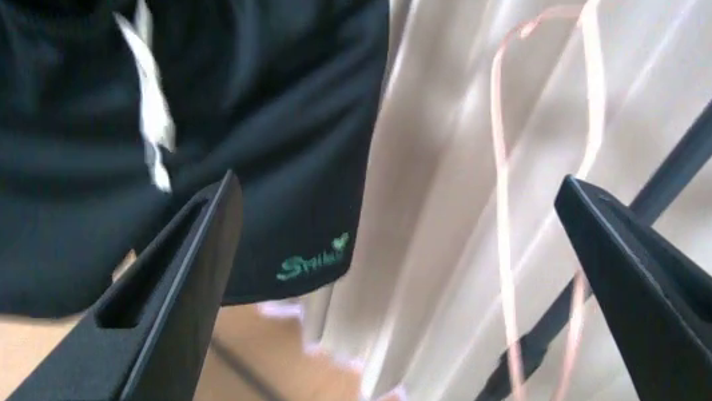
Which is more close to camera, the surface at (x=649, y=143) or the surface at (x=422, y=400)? surface at (x=649, y=143)
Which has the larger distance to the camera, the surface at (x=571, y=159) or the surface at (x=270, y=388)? surface at (x=270, y=388)
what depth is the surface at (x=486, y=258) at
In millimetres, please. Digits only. 805
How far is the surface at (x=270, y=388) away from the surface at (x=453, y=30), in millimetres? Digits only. 952
